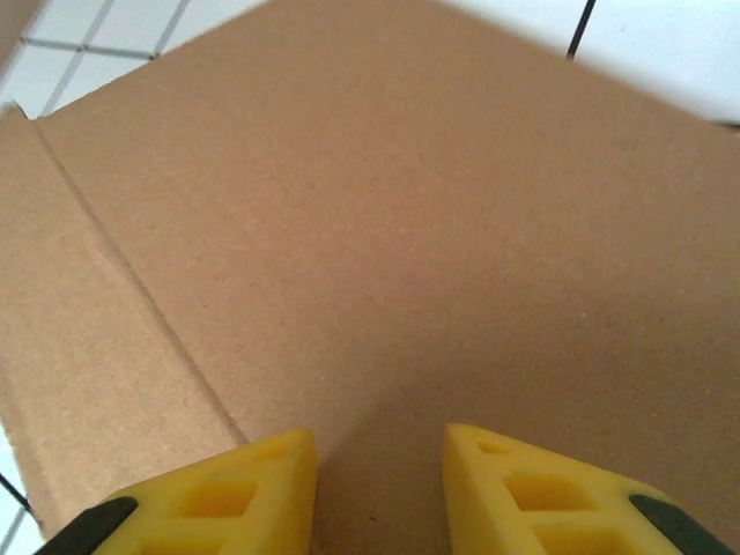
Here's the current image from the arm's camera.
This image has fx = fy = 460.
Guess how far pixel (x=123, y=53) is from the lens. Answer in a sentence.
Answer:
The camera sees pixel (x=123, y=53) at a depth of 37 centimeters.
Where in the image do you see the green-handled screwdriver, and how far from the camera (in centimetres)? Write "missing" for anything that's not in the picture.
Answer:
missing
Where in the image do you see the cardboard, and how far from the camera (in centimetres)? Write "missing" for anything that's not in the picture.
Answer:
(x=405, y=208), 13 centimeters
